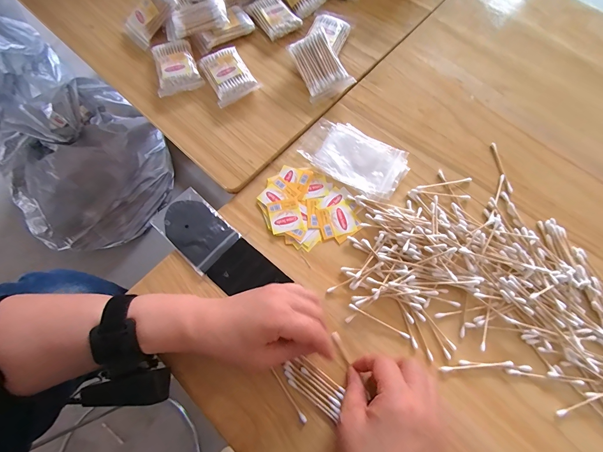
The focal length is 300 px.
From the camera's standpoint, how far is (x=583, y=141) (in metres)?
0.391

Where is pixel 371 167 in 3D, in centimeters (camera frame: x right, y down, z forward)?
(9.0, -7.5, 38.9)

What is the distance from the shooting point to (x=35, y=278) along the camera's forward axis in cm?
34.7

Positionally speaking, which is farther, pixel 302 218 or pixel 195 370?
pixel 302 218

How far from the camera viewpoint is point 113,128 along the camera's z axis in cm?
79.7

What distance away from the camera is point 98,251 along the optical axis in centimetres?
88.2

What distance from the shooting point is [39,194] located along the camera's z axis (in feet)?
2.352

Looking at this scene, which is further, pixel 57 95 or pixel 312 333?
pixel 57 95

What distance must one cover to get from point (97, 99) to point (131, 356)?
0.873 meters

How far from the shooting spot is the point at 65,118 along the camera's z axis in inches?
30.26

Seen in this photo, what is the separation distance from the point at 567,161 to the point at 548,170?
27 mm

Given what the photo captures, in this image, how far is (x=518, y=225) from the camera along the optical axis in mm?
360

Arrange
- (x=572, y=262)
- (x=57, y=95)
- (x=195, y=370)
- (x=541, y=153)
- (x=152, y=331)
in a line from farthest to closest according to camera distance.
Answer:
(x=57, y=95) → (x=541, y=153) → (x=572, y=262) → (x=195, y=370) → (x=152, y=331)

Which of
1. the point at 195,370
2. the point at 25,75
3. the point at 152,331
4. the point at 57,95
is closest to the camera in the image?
the point at 152,331

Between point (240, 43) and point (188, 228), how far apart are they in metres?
0.301

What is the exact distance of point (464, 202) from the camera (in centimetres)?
37.6

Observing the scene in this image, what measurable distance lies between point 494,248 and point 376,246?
135 mm

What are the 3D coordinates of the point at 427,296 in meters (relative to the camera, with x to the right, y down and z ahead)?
(0.139, 0.078, 0.335)

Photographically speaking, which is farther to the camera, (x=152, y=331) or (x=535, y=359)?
(x=535, y=359)

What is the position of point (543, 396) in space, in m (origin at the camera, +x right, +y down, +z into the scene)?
(0.244, 0.172, 0.306)

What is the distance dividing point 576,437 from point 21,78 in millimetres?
1554

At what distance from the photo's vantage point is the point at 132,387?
0.278 meters

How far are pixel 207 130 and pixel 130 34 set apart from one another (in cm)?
22.6
